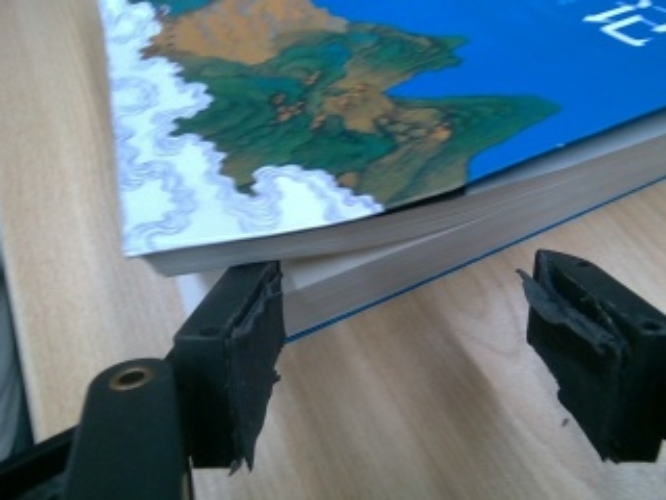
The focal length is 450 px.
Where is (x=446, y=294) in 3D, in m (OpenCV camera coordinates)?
(0.033, 0.013, 0.129)

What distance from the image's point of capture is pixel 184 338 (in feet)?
0.216

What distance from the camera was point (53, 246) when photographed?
0.144 metres

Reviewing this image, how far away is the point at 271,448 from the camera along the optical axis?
0.112m

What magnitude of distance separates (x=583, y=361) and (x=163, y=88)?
12.5 cm

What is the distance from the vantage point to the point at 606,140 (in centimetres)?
11.6

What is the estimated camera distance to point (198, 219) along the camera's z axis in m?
0.086

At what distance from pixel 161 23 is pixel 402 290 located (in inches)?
4.38

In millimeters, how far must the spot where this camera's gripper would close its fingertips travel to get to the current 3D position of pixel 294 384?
41

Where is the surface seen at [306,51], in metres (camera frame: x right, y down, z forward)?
(-0.007, -0.053, 0.121)

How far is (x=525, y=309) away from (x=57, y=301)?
0.439 ft

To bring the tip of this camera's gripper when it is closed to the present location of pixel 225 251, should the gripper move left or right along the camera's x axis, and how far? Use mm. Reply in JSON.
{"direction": "left", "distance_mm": 38}

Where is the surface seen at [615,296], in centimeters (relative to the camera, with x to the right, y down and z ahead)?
(4.7, 0.8, 7.2)

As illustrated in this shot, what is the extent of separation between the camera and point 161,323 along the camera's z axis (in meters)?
0.130

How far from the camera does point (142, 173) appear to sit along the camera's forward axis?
3.71 inches

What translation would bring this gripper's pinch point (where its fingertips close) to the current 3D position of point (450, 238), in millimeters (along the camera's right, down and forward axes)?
(13, -10, 7)

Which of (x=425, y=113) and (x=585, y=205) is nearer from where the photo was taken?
(x=425, y=113)

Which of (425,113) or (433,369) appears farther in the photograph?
(433,369)

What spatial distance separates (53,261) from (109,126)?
0.054 meters

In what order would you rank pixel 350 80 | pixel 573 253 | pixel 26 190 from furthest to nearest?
pixel 26 190
pixel 573 253
pixel 350 80

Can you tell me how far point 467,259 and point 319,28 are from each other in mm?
79

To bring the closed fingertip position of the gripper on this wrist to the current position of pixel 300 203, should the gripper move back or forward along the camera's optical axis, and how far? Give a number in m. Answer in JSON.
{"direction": "back", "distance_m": 0.025}

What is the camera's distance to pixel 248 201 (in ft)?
0.288

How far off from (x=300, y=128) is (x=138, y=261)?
72 mm

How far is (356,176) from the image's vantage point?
0.293 ft

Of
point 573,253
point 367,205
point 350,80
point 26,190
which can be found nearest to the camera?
point 367,205
